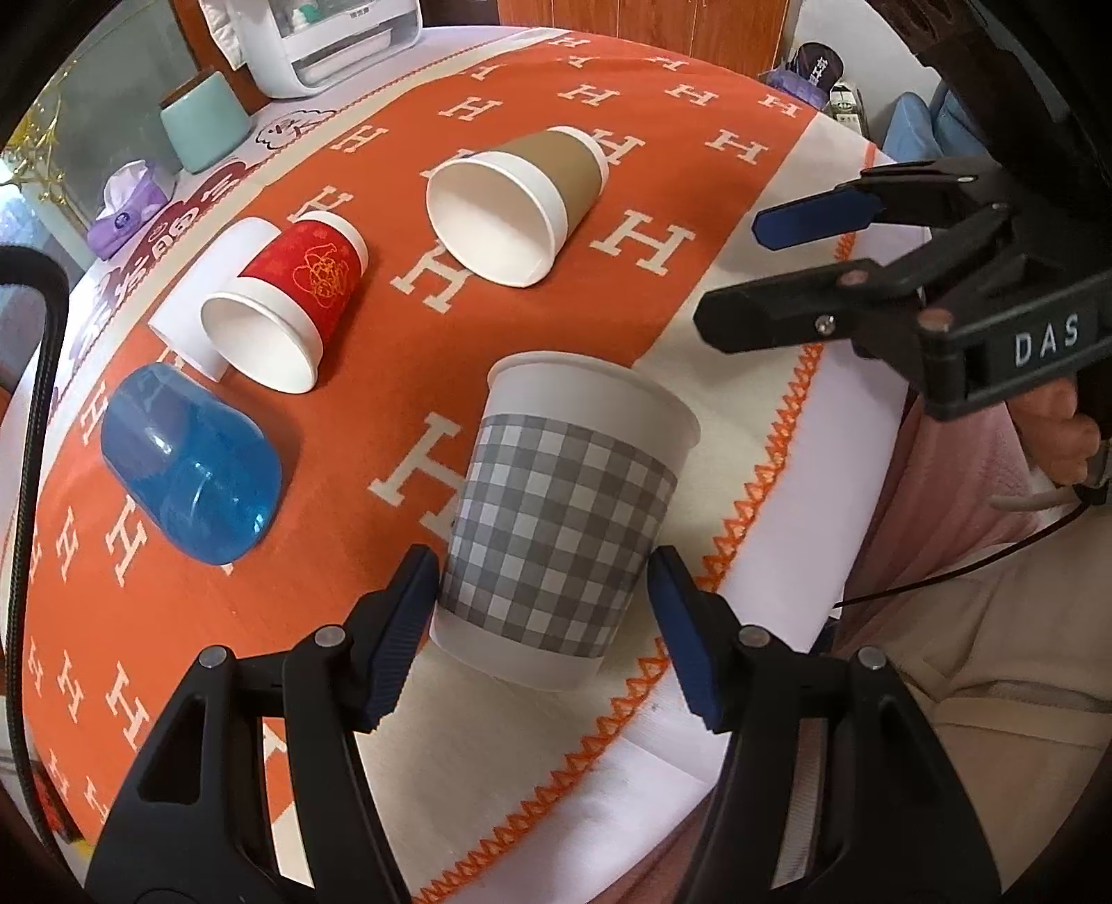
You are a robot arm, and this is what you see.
<question>Is the grey-and-white checked paper cup seen at (581, 447) narrower than a width of 3 centimetres?</question>
<answer>No</answer>
<question>To reach where the red paper cup seen at (276, 343) sits, must the grey-and-white checked paper cup seen at (581, 447) move closer to the camera or farther from the camera?</question>
<answer>Farther</answer>
<question>In relation to the grey-and-white checked paper cup seen at (581, 447), is the red paper cup seen at (276, 343) right or left in the image?</question>
<answer>Left</answer>
